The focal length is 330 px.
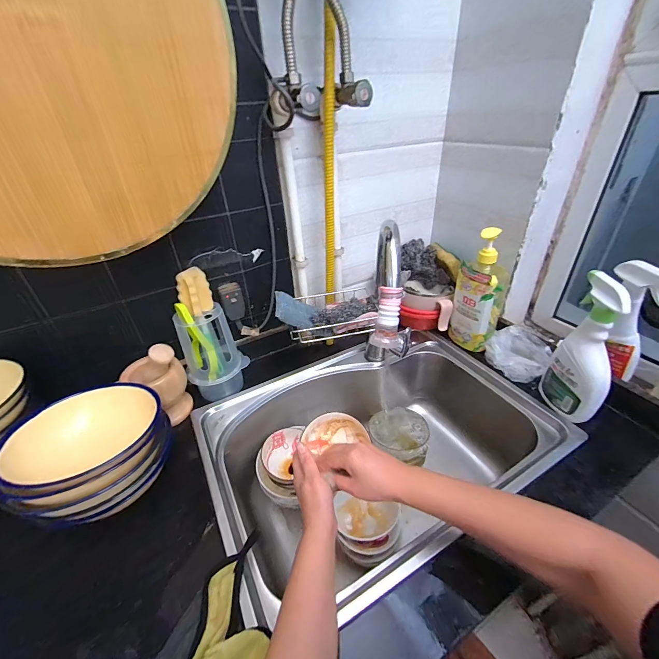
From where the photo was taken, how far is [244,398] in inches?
27.15

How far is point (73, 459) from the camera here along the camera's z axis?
0.471 m

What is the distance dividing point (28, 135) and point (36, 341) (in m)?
0.330

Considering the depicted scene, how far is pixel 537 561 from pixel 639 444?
0.438 metres

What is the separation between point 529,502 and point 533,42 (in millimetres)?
703

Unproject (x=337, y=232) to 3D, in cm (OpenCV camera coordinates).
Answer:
(1.7, -21.0, 70.3)

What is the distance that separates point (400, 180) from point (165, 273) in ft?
1.816

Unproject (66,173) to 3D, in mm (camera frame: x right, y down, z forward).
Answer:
(-300, -178, 372)

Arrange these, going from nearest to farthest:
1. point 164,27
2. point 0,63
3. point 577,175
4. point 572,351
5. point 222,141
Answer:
point 0,63 < point 164,27 < point 222,141 < point 572,351 < point 577,175

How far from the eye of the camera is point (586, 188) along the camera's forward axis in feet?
2.076

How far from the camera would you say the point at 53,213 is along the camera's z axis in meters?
0.379

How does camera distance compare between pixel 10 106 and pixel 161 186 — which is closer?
pixel 10 106

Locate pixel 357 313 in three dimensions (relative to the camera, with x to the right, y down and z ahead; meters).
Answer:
(0.054, -0.030, 0.625)

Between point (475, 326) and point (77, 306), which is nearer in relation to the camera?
point (77, 306)

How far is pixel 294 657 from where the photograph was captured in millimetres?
307

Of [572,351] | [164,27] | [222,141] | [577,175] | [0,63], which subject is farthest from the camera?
[577,175]

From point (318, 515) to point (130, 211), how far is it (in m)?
0.466

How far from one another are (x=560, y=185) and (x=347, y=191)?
16.38 inches

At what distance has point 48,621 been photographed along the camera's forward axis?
0.656 meters

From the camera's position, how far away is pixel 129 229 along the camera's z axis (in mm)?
436

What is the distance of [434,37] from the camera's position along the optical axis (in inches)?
24.93

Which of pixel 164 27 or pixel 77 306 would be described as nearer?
pixel 164 27

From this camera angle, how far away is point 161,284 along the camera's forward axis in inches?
23.99
